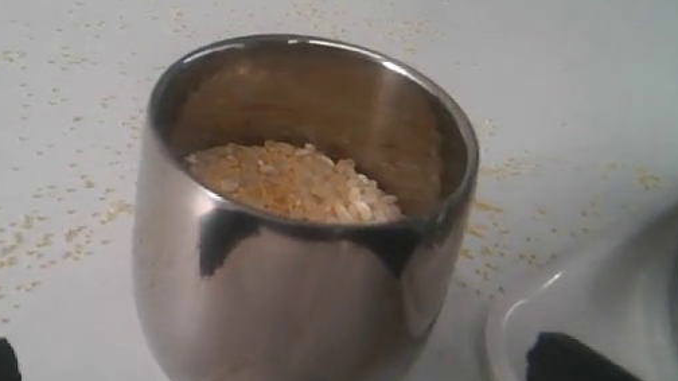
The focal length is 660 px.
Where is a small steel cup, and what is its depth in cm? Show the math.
Pixel: (283, 322)
Edge pixels: (136, 204), (456, 261)
Apparent span = √((456 − 136)² + (261 − 204)²) = 325 px
Real span ≈ 6.8 cm
Distance from the camera = focal length × real span / apparent span = 660 × 6.8 / 325 = 13.8 cm
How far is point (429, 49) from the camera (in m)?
0.32
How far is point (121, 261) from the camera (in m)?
0.20
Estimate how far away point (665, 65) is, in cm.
33.8
